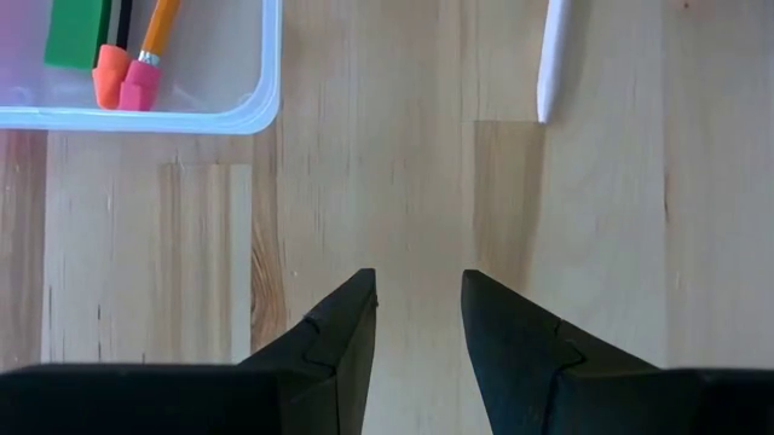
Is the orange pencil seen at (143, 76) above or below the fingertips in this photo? In the photo, the orange pencil seen at (143, 76) is above the fingertips.
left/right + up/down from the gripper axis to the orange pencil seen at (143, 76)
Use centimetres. The in-plane displacement from the gripper axis to the orange pencil seen at (143, 76) amounts to 11.0 cm left and 5.7 cm up.
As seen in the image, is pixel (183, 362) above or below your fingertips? In the image, pixel (183, 362) is below the fingertips.
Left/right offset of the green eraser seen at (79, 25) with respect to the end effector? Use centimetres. The left-right offset of the green eraser seen at (79, 25) with respect to the end effector is 13.6 cm left.
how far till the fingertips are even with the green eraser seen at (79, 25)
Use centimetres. The gripper's remaining advance to be level with the green eraser seen at (79, 25) is 7.7 cm.
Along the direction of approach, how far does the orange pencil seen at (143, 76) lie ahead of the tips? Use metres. For the fingertips to be even with the orange pencil seen at (143, 76), the arm must advance 0.070 m.
